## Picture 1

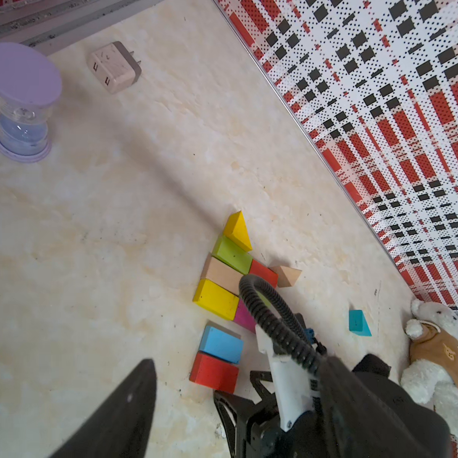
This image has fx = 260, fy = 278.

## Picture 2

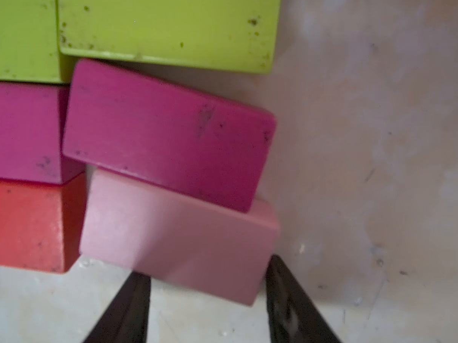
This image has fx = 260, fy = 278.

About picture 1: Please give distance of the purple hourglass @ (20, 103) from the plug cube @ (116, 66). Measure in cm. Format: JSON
{"estimate_cm": 16.1}
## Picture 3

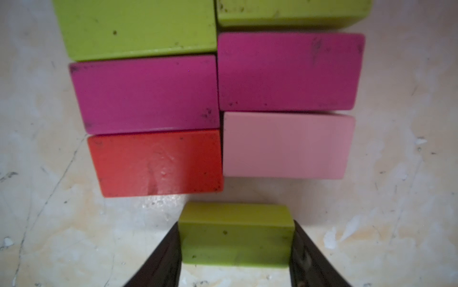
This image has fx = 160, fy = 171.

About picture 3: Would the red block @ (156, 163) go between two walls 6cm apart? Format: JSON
{"estimate": true}
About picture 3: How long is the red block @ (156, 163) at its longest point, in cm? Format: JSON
{"estimate_cm": 6.1}
